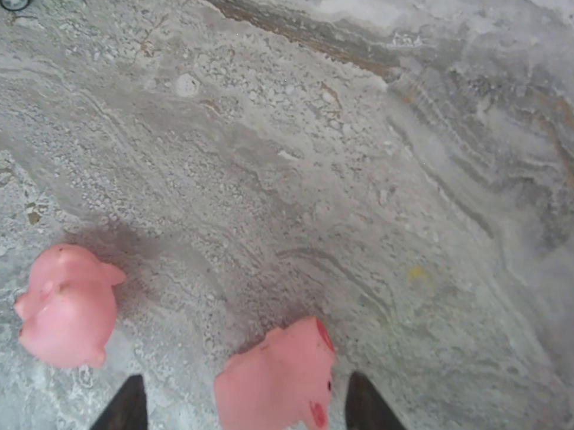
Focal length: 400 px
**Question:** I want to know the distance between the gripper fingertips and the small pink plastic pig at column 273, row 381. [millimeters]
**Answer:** 39

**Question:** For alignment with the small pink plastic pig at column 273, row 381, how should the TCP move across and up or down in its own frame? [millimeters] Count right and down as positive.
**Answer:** [10, 27]

